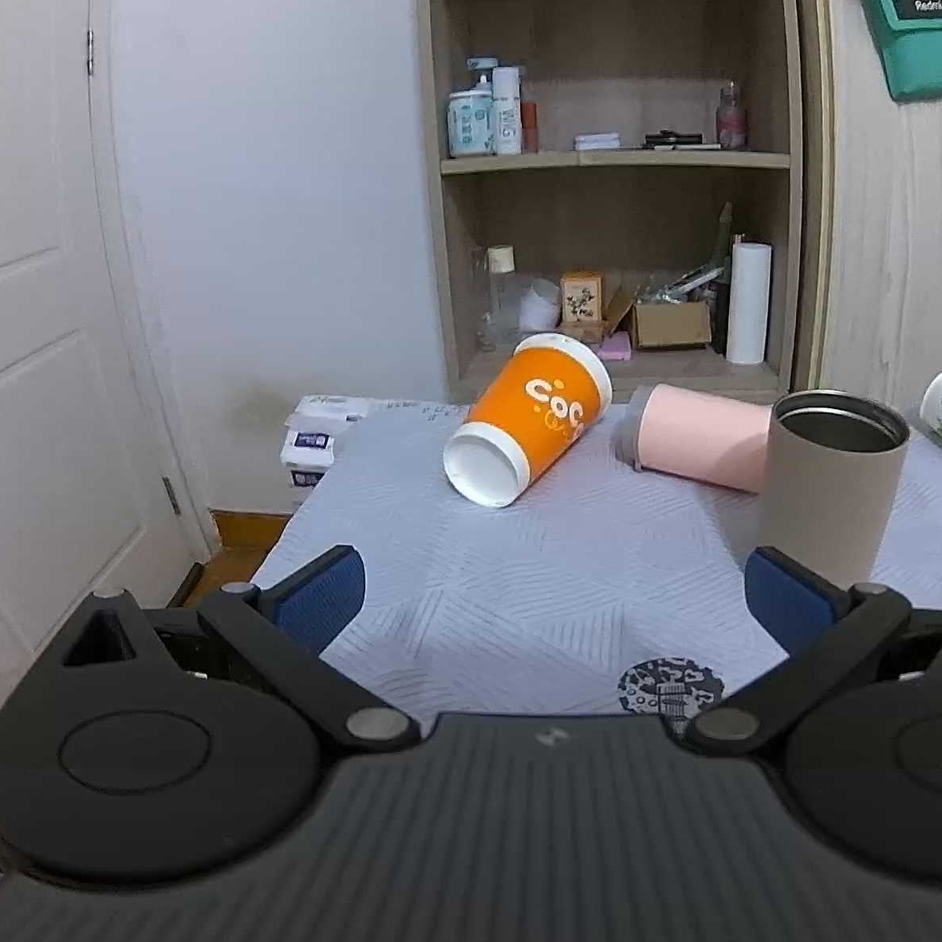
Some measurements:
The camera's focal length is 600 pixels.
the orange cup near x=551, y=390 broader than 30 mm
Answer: yes
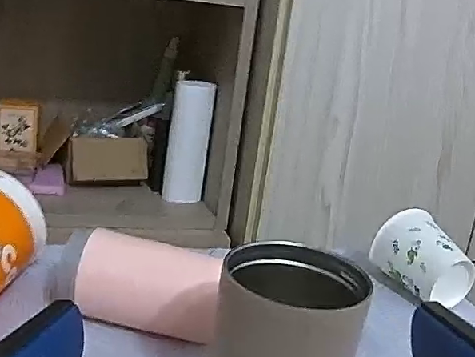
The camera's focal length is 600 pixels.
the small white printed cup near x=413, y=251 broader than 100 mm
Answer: no
